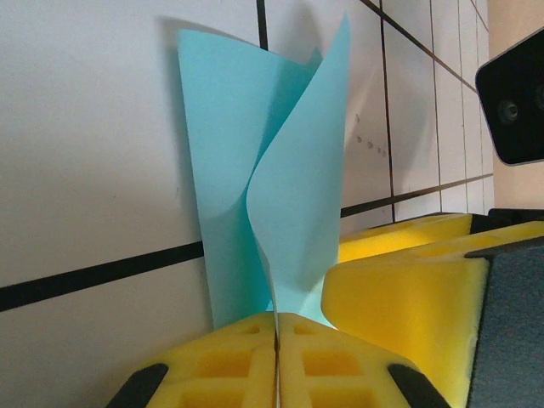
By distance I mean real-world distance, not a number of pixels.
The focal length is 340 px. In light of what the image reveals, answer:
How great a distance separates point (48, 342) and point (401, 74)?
0.689 feet

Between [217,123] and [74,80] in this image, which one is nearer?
[74,80]

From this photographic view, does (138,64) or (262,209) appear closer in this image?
(138,64)

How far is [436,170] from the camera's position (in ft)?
0.835

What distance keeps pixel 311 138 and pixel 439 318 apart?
0.206 feet

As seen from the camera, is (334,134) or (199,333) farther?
(334,134)

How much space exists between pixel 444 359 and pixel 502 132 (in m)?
0.100

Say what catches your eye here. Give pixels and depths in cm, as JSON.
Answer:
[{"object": "paper plane", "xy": [289, 187], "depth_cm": 10.3}]

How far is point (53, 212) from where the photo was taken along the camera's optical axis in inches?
2.41

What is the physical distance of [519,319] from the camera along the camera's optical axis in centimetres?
6.9

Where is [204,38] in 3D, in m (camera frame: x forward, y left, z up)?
(0.087, 0.017, 0.043)

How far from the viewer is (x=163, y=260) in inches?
3.09

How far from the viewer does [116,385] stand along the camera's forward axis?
69 millimetres

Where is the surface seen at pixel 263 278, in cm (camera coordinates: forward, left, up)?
(10.1, 0.2, -2.2)

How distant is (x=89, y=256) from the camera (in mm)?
66

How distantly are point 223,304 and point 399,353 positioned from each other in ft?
0.149

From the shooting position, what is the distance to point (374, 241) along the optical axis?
0.121 meters

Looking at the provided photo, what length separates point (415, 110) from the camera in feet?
0.715
